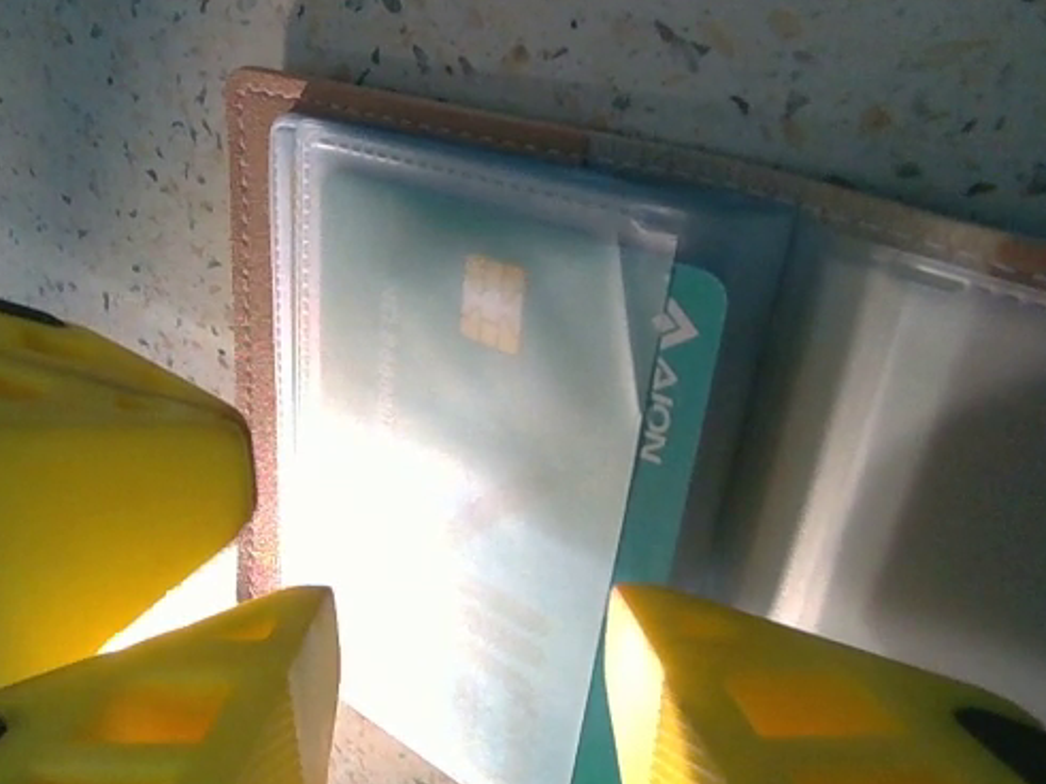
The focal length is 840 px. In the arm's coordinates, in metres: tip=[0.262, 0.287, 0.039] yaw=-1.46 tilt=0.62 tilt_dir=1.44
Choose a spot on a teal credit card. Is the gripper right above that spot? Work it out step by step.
Teal credit card: pixel (478, 437)
Spot straight below the gripper: (542, 558)
Error right in the image ≈ -0.010 m
Error up in the image ≈ 0.014 m
Image right, in the arm's axes = (cos(yaw), sin(yaw)) = (cos(-1.46), sin(-1.46)) = (0.111, -0.994)
Image up, in the arm's axes = (-sin(yaw), cos(yaw)) = (0.994, 0.111)
Move = error right × image right + error up × image up = -0.010 × (0.111, -0.994) + 0.014 × (0.994, 0.111) = (0.013, 0.011) m
Goal = tip + move = (0.262, 0.287) + (0.013, 0.011) = (0.275, 0.298) m
Length of the move = √(0.013² + 0.011²) = 0.017 m
Lined up (within 0.02 m)? 0.017 < 0.02, so yes
